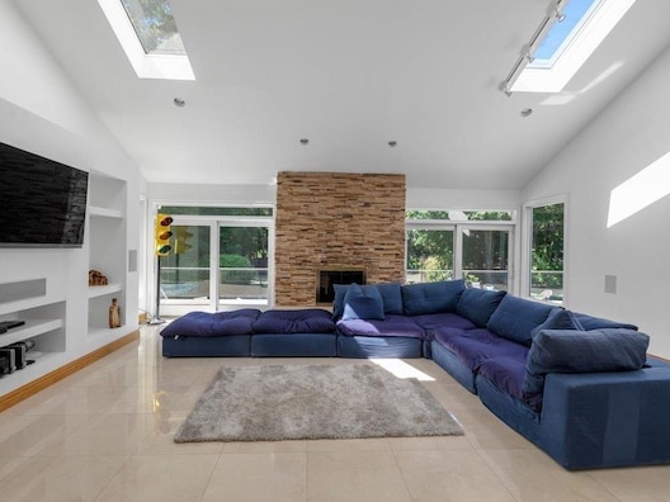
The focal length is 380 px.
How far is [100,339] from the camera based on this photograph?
4.30 m

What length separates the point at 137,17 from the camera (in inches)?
167

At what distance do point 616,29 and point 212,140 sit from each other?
5285 millimetres

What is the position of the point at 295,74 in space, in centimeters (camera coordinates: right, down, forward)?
(-50, -217, 458)

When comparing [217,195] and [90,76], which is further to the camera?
[217,195]

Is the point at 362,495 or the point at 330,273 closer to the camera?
the point at 362,495

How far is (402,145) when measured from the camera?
19.9 feet

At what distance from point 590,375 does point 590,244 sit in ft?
12.6

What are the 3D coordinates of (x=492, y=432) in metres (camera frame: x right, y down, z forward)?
(1.11, 1.28, 2.69)

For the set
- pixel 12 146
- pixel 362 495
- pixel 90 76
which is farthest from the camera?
pixel 90 76

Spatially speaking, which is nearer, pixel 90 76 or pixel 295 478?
pixel 295 478

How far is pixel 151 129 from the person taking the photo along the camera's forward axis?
5.49m

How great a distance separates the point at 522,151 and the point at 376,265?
3086mm

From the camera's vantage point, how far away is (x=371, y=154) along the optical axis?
6.32 meters

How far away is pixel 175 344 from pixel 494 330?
357 cm

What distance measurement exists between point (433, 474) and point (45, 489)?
2.12 meters

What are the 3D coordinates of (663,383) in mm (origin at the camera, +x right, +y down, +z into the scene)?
(1937, 783, 2271)

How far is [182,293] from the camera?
23.3 feet

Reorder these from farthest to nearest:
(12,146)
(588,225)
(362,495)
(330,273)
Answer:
1. (330,273)
2. (588,225)
3. (12,146)
4. (362,495)

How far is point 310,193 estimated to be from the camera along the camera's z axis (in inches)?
269

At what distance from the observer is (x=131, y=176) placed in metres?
4.93

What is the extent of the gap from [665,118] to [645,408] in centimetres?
371

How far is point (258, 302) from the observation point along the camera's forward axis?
7.29 metres
